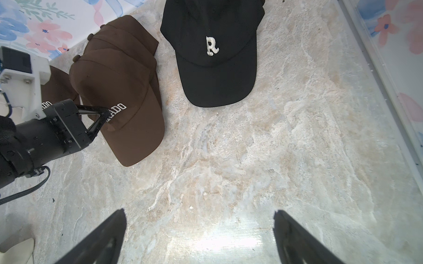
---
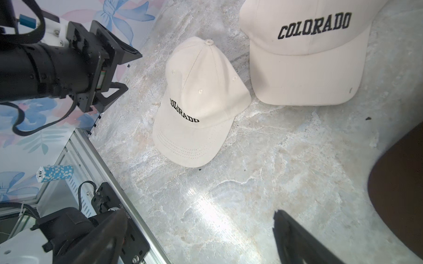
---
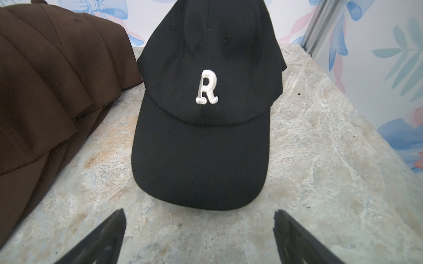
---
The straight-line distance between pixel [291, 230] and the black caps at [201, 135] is 11.7 centimeters.
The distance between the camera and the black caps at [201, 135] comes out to 17.6 centimeters.
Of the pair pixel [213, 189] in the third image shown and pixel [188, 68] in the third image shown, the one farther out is pixel [188, 68] in the third image shown.
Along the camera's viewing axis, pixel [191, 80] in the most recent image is 18.1 centimeters out.
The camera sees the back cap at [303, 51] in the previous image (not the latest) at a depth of 25.1 centimeters.
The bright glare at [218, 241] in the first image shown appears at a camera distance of 32.0 centimeters.
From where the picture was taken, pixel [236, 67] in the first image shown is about 32.4 centimeters away.
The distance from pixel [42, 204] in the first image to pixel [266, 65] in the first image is 72.4 centimeters.
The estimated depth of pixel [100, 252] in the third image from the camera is 7.0 centimeters.
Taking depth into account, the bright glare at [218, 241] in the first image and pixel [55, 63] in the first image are 72.3 centimeters apart.
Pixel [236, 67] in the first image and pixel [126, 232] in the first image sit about 43.9 centimeters from each other.
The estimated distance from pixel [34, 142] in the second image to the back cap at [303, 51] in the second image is 67.6 centimeters.
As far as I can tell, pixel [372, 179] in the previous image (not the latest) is 23.3 centimeters from the camera.
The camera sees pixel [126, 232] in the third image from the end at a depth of 37.1 centimeters.
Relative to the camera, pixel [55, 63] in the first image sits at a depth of 50.4 centimeters.
